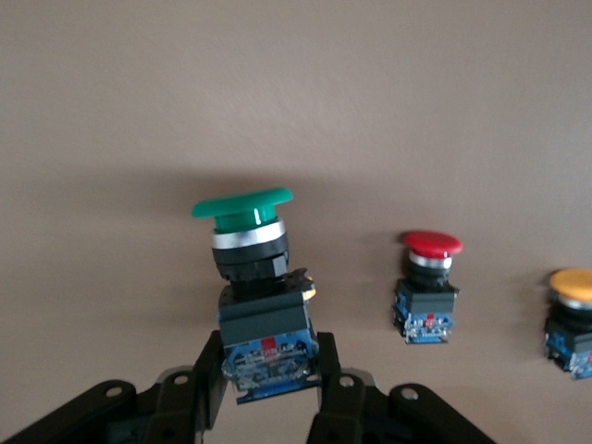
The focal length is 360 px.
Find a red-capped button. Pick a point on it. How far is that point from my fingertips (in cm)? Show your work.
Where the fingertips would meet: at (274, 353), depth ~ 16.4 cm
Red-capped button: at (428, 288), depth ~ 25.7 cm
Ahead = object depth - fingertip depth = 25.7 - 16.4 = 9.3 cm
Right of the fingertips ~ 10.5 cm
Down from the fingertips ~ -1.3 cm
Total distance = sqrt(ahead**2 + right**2 + down**2) = sqrt(9.3**2 + 10.5**2 + (-1.3)**2) = 14.1 cm
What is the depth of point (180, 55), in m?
0.231
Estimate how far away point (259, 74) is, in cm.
23.7
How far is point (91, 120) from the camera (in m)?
0.234
